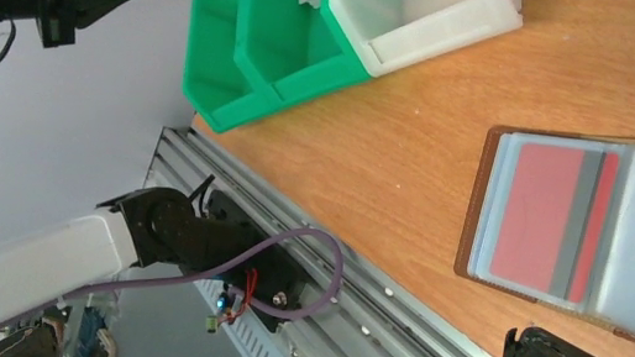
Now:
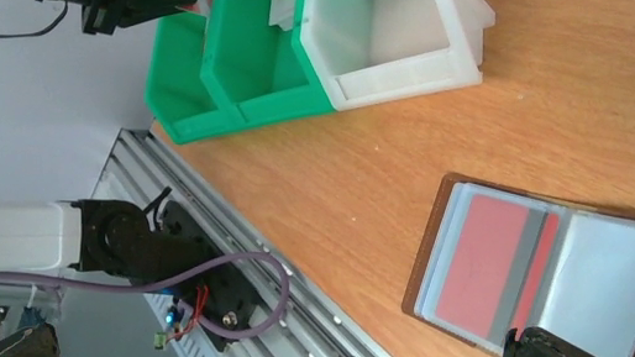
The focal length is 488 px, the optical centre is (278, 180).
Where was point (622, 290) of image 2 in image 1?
out of view
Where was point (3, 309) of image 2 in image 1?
[65, 311]
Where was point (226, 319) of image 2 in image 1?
[276, 299]
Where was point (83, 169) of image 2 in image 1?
[129, 171]
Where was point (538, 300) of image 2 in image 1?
[602, 246]
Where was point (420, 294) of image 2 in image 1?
[473, 254]
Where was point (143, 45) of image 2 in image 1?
[179, 42]
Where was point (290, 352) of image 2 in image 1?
[344, 328]
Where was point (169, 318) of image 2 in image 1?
[220, 302]
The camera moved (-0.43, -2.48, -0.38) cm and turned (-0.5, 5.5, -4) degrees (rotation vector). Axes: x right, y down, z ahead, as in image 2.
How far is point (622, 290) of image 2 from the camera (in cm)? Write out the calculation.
Match in image 1: out of view, so can't triangulate
Estimated depth ≈ 23.8 cm
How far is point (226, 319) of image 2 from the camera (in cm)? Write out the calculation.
Match in image 1: (276, 299)
Lens distortion: small
Corrected for the turn = (276, 299) rotated by (0.5, -5.5, 4) degrees = (221, 293)
Parallax in y = 293 - 319 = -26 px
Pixels from centre = 293 - 180 = 113 px
Depth = (focal length × move down - pixels from centre × move ahead) / parallax = (488 × (-2.48) - 113 × (-0.38)) / (-26) = (-1210.24 - (-42.94)) / (-26) = -1167.3 / (-26) = 44.9 cm
